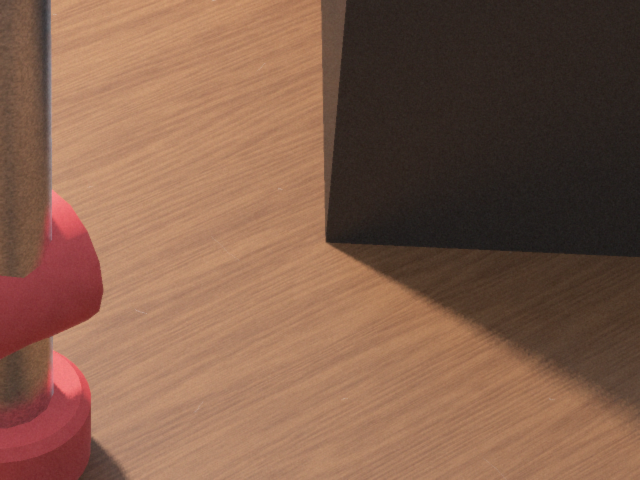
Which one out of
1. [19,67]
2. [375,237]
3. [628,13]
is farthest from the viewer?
[375,237]

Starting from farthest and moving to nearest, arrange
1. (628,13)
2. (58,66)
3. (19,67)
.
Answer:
(58,66), (628,13), (19,67)

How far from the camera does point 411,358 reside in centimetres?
106.2

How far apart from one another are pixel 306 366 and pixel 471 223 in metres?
0.119

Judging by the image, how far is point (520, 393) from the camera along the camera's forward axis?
1048 millimetres

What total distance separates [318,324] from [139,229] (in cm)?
10.5

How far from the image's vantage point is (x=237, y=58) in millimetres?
1241

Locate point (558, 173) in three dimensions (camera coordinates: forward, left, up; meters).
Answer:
(1.100, -0.110, 0.031)

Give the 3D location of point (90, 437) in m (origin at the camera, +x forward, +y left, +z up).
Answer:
(0.988, 0.095, -0.082)

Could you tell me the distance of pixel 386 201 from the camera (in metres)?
1.109

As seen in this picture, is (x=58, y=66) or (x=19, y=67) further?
(x=58, y=66)

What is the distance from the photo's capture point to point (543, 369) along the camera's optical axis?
106.2cm

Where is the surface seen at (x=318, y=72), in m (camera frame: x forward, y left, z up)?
(1.236, 0.001, 0.087)

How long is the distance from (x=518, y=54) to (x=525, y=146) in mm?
51

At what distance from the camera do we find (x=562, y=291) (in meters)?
1.106

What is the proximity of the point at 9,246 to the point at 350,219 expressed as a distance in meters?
0.251

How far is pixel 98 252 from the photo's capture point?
1.106m

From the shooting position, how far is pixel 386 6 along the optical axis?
104.3 cm

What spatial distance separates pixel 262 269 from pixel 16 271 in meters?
0.214

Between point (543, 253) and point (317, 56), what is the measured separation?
190 mm

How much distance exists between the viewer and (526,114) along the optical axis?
107.9 cm

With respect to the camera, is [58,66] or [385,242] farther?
[58,66]
